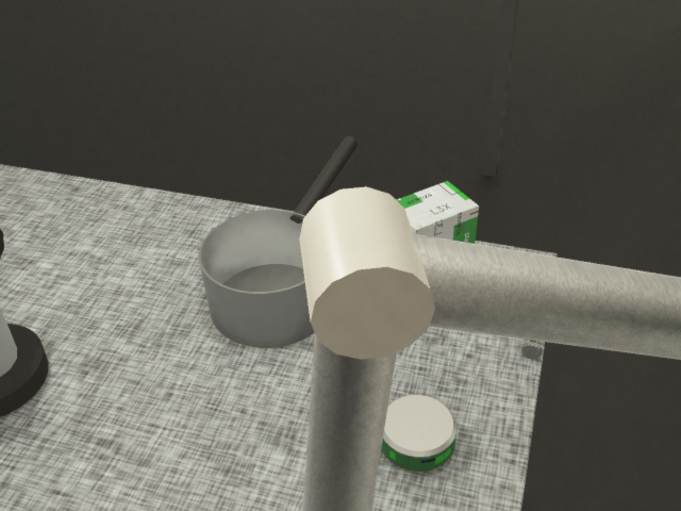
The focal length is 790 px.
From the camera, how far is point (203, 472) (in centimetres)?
85.7

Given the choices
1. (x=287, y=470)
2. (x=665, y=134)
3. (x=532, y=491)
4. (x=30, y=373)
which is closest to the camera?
(x=287, y=470)

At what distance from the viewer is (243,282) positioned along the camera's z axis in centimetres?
109.2

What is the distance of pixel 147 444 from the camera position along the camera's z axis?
0.887 m

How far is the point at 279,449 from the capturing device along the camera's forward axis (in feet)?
2.878

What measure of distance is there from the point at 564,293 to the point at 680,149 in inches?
94.94

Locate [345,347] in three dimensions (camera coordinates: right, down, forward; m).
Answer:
(0.002, 0.048, 0.409)

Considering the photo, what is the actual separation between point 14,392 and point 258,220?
14.67 inches

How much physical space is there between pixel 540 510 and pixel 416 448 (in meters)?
0.860

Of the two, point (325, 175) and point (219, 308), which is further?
point (325, 175)

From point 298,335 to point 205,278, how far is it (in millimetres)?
138

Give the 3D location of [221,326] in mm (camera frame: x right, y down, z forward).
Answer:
(-152, 91, 1008)

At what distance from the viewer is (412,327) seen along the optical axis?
405mm

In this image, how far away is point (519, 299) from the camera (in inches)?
16.53

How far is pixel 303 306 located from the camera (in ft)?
3.193

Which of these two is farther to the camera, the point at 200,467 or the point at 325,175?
the point at 325,175

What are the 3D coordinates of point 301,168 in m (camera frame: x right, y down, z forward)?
(-0.126, -0.282, 2.558)

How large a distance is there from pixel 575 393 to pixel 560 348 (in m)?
0.141

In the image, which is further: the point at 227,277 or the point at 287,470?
the point at 227,277

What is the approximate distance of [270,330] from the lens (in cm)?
97.9

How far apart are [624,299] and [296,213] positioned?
0.666m

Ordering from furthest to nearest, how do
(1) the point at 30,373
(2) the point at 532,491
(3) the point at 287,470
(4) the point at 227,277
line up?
(2) the point at 532,491 → (4) the point at 227,277 → (1) the point at 30,373 → (3) the point at 287,470

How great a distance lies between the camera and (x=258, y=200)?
2425 mm
